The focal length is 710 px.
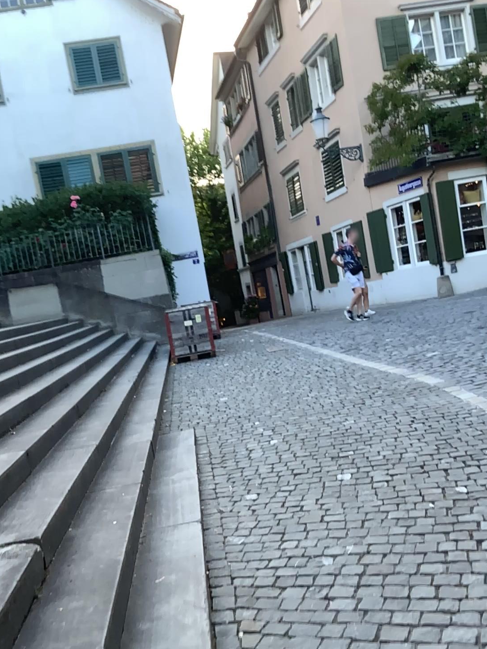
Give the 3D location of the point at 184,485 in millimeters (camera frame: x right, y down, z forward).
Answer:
(-366, 1013, 4389)

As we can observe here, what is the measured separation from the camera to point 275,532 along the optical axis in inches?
139

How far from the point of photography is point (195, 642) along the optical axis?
2447mm

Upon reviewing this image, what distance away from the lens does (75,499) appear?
12.5 feet

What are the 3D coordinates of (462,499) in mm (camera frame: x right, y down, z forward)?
(1109, 891, 3611)

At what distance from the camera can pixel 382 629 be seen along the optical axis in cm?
246

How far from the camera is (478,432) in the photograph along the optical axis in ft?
15.8

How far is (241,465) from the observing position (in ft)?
15.7

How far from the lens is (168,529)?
360 centimetres

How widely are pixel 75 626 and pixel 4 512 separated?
45.0 inches

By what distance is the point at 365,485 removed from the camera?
4.05 metres

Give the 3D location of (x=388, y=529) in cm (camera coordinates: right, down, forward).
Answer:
(69, 98, 337)

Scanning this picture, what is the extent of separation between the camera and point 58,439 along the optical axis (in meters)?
4.86
